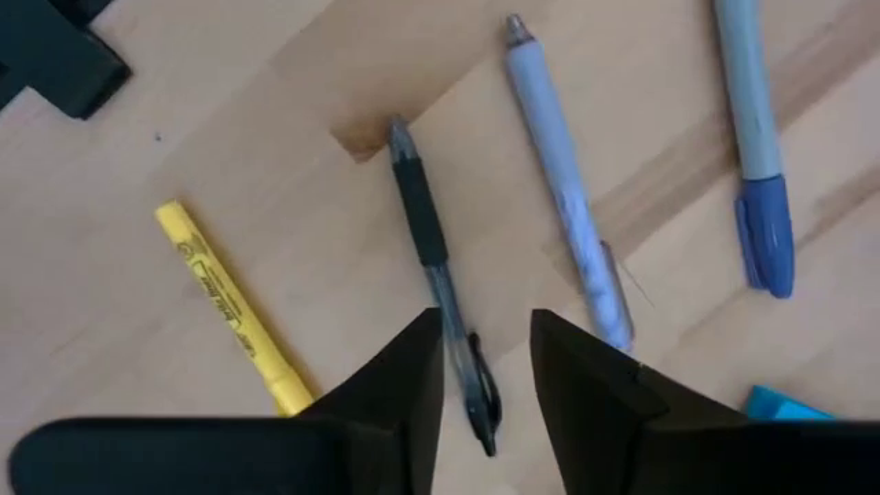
the blue pen located at (762, 201) L-R distance from jaws = 10.8cm right.
gripper advance to level with the blue pen located at (762, 201) = 6.3cm.
Wrist image vertical direction from the gripper's centerline for the blue pen located at (762, 201) = Up.
